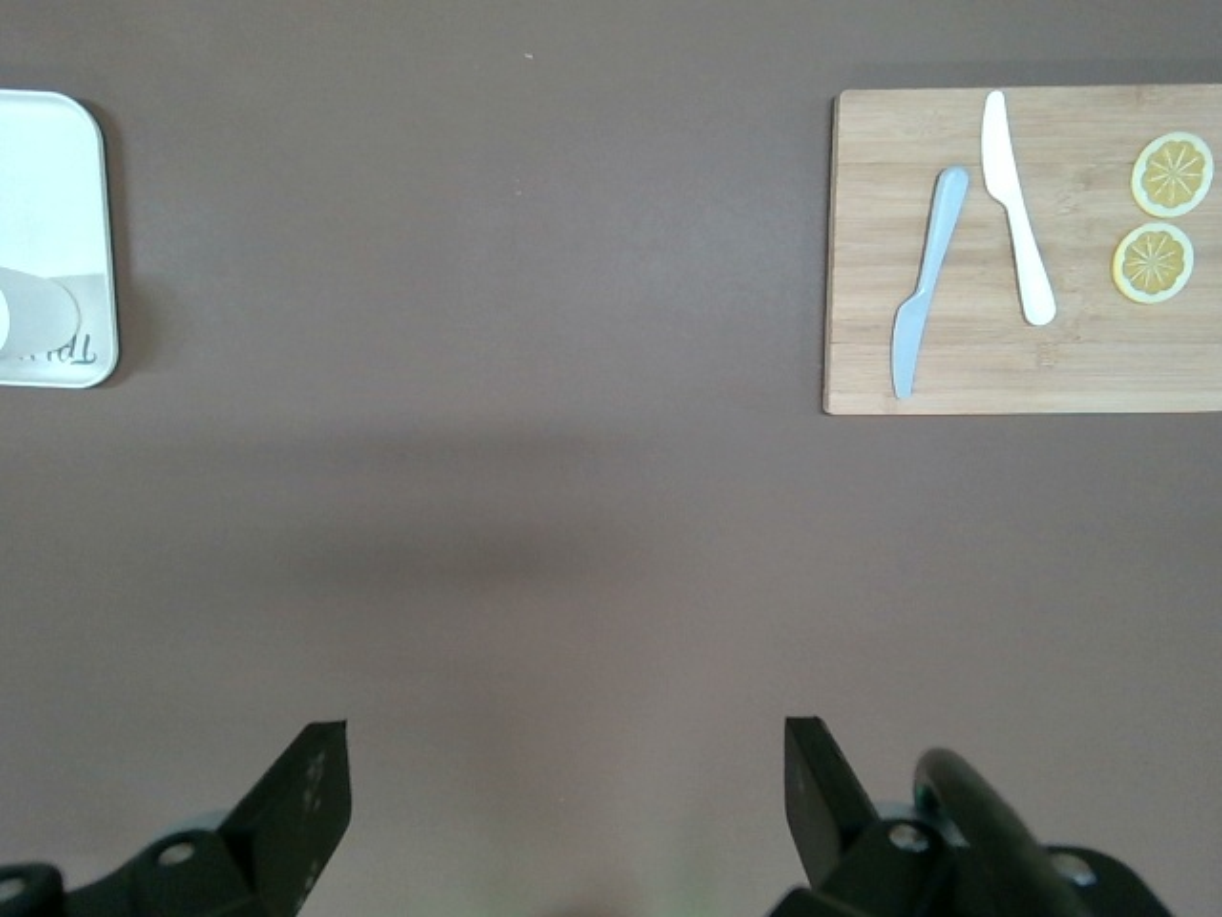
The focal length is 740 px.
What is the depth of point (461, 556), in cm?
61.3
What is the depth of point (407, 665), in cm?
63.0
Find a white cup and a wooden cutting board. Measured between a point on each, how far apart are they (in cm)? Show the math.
White cup: at (41, 316), depth ≈ 57.9 cm
Wooden cutting board: at (1110, 354), depth ≈ 56.7 cm
Offset across the image ≈ 83.9 cm
Depth offset = 57.9 - 56.7 = 1.2 cm
Total distance = √(offset across the image² + depth offset²) = √(83.9² + 1.2²) = 83.9 cm
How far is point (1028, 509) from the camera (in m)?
0.60
